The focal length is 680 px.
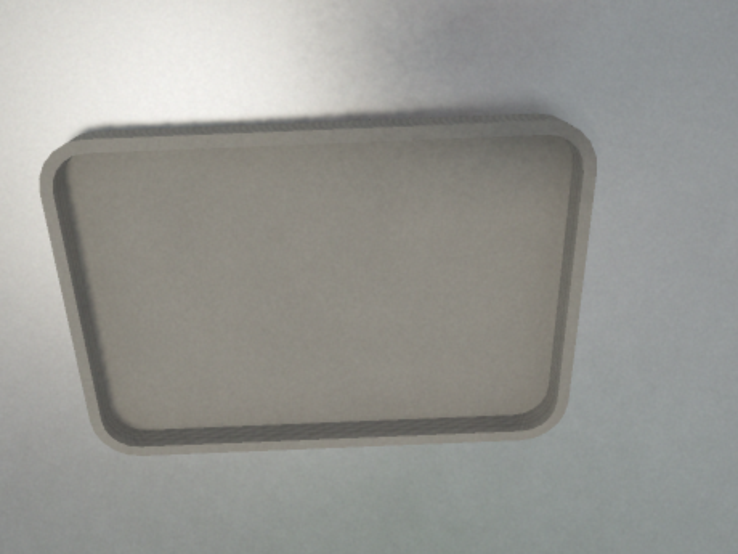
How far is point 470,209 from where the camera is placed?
25.9 cm

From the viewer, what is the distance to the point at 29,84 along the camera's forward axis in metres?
0.233

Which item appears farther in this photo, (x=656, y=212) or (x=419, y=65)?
(x=656, y=212)

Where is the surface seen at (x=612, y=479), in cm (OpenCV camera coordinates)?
(11.1, 9.3, 31.7)

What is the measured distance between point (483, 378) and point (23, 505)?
215 millimetres

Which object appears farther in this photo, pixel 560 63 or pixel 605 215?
pixel 605 215

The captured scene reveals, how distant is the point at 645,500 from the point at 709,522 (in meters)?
0.036

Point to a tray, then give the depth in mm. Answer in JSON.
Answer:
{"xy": [323, 280], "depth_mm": 266}

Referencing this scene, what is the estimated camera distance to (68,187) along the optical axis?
0.245 m

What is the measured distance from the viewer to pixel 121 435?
0.915ft

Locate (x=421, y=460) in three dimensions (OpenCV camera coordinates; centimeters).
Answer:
(2.3, 8.2, 30.6)

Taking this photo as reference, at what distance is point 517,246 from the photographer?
26.6 centimetres

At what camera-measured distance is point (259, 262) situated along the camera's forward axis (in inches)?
10.29

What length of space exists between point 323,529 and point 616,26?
243 millimetres

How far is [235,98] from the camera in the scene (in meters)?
0.240

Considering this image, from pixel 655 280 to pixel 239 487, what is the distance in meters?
0.198

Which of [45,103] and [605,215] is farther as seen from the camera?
[605,215]

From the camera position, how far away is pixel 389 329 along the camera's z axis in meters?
0.276
